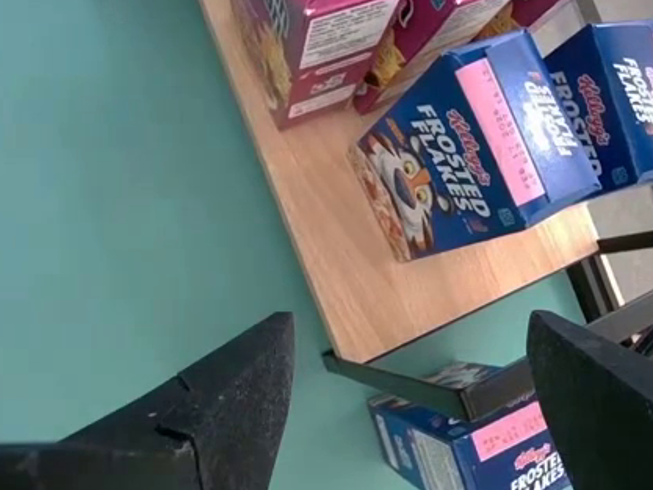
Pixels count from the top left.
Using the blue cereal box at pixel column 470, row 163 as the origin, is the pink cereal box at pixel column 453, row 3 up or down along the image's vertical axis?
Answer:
Up.
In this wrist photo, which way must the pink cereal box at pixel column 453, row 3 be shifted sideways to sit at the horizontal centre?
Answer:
Left.
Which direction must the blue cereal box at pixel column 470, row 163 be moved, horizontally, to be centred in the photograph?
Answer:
Left.
